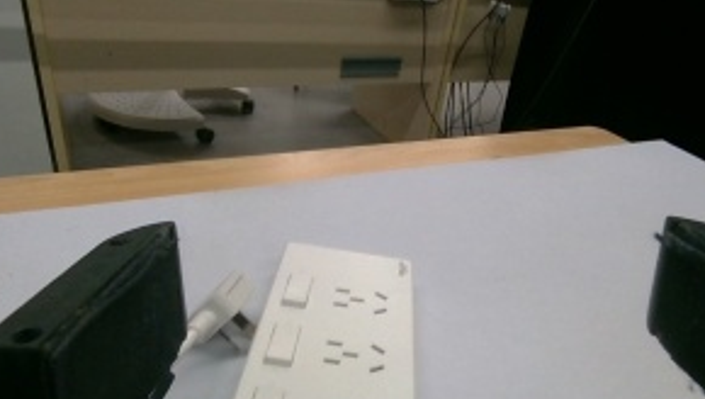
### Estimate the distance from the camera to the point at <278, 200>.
Close to 44.7 centimeters.

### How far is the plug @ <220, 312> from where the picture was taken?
Somewhere near 27.8 centimeters.

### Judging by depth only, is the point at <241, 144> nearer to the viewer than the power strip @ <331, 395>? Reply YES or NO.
NO.

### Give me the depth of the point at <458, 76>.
185.0 centimeters from the camera.

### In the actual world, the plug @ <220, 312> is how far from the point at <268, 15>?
That's roughly 132.1 centimeters.

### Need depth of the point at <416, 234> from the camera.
I'd say 42.7 centimeters.

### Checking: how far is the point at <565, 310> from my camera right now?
That's 36.7 centimeters.

